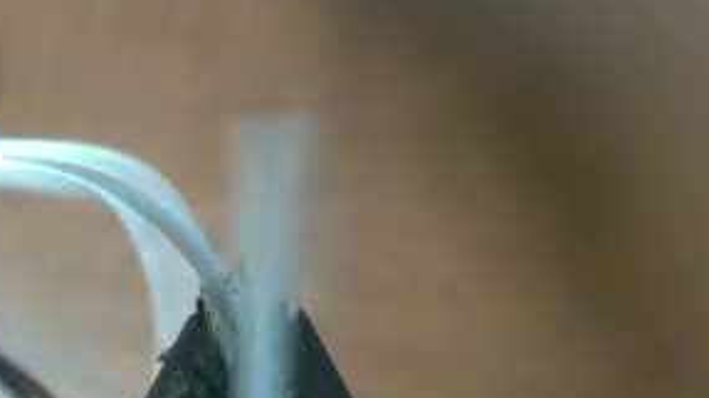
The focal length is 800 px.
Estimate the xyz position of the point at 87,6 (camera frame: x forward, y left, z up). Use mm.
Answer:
(270, 94, 68)

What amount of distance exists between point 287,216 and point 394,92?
6.1 centimetres

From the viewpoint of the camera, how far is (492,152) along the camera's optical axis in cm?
31.3

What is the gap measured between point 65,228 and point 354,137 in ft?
0.356

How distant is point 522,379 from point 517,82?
0.110 meters

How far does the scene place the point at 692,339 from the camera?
0.335 meters

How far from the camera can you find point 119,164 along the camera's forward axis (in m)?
0.273

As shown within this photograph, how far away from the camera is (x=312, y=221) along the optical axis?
0.293 metres

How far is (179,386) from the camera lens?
0.081m

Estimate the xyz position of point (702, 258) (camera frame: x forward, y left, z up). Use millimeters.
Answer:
(337, -132, -21)

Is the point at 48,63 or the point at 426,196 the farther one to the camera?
the point at 426,196

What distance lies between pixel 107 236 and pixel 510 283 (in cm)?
14.9

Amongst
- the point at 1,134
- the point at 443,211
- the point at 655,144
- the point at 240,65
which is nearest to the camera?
the point at 1,134

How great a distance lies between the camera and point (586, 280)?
323 mm

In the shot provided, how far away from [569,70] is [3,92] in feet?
0.696

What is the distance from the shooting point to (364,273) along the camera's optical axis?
0.981ft

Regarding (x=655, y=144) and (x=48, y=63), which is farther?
(x=655, y=144)

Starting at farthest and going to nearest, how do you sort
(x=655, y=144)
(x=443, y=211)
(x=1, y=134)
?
1. (x=655, y=144)
2. (x=443, y=211)
3. (x=1, y=134)

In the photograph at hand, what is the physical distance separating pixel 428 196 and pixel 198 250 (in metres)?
0.087

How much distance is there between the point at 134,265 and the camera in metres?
0.276

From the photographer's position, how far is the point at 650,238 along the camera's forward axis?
0.331 m

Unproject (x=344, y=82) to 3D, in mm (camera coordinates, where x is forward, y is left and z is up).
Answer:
(297, 4, 43)
